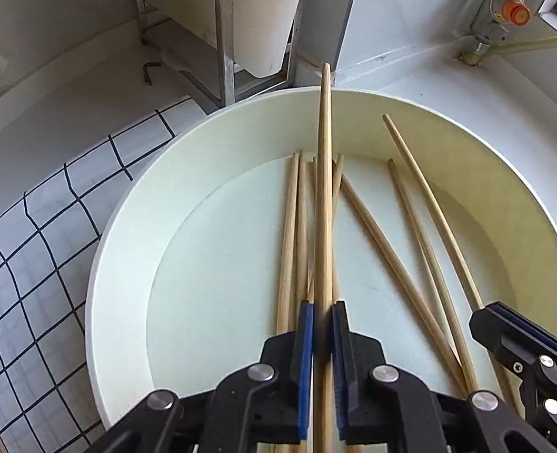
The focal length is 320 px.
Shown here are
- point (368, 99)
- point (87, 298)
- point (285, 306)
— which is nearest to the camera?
point (87, 298)

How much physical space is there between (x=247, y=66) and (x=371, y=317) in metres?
0.196

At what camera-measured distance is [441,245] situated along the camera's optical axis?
21.4 centimetres

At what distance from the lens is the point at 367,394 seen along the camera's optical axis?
71 millimetres

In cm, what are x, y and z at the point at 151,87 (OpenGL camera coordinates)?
(-14.4, 15.0, -31.2)

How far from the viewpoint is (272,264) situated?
20.1 cm

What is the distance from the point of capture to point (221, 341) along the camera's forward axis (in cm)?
17.7

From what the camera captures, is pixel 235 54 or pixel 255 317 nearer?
pixel 255 317

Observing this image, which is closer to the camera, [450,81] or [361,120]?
[361,120]

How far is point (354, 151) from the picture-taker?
0.240 m

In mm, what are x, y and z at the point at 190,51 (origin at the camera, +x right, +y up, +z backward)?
(-102, 190, -308)

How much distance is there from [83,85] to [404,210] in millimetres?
384

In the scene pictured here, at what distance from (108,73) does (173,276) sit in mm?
294

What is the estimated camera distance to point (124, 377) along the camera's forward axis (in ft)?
0.433

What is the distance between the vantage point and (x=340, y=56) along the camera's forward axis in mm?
258

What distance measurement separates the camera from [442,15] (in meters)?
0.301

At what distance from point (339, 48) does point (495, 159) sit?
0.533 feet

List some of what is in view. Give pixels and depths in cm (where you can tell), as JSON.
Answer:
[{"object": "round cream plastic basin", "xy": [122, 245], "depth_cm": 15.4}, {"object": "white black-grid cloth", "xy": [7, 256]}]
